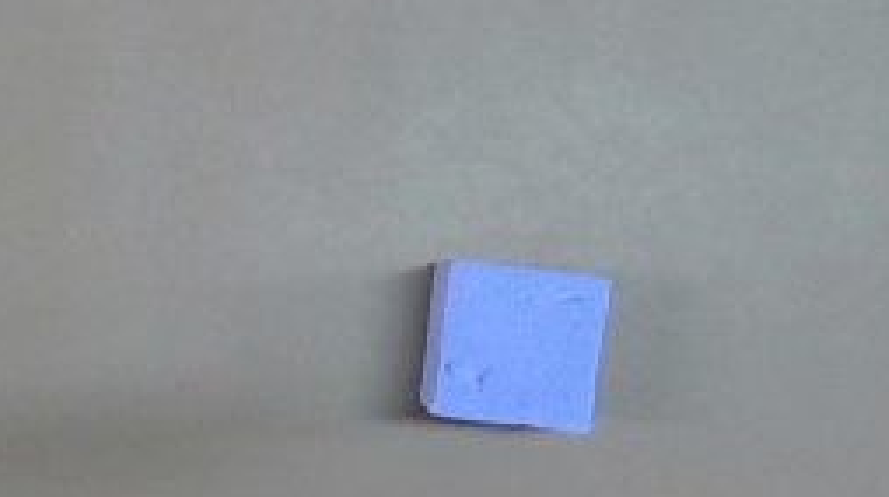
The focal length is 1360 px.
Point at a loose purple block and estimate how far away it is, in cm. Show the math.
Location: (512, 341)
Edges: (423, 335), (600, 356)
Span in pixels = √((600 − 423)² + (356 − 335)²) = 178 px
Physical span ≈ 6.6 cm
Depth = focal length × physical span / span in pixels = 1360 × 6.6 / 178 = 50.4 cm
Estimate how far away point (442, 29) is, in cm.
54.9
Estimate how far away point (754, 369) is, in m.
0.562
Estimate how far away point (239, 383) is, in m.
0.568
